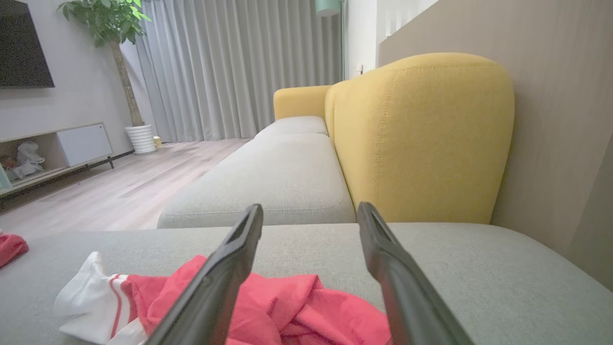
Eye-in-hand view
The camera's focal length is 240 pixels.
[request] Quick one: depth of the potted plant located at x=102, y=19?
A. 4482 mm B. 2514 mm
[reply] B. 2514 mm
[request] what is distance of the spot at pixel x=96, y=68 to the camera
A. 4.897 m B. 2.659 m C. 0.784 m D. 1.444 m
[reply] B. 2.659 m
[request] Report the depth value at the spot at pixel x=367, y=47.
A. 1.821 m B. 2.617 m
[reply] A. 1.821 m
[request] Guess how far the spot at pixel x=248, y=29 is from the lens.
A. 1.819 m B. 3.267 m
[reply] B. 3.267 m
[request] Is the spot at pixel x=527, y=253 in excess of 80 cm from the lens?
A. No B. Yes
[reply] A. No
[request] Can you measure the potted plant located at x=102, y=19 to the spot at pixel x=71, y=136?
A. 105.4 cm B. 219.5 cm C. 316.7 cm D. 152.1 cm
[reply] D. 152.1 cm
